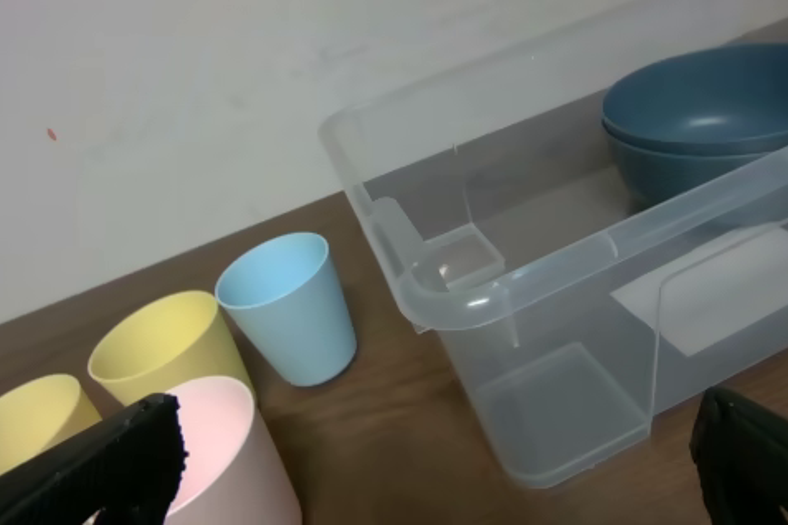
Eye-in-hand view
What left/right and up/down correction puts the pink cup located at (237, 491) dead ahead of the jaws (mm)? Format: JSON Positive means right and down. Answer: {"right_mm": -77, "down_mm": 120}
How much further along its pointing direction must the tool tip go to reach the level of the pink cup located at (237, 491) (mm)? Format: JSON Answer: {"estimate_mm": 78}
How far does the blue-grey bowl located at (729, 101) sit from the gripper fingertips (mm)? Format: JSON Answer: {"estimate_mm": 445}
Is the yellow cup located at (43, 411) leftward or rightward of the gripper? Format: JSON Answer: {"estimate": "left"}
how far do the fingers have to go forward to get to the yellow cup located at (43, 411)
(Unit: mm) Format: JSON Answer: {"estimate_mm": 157}
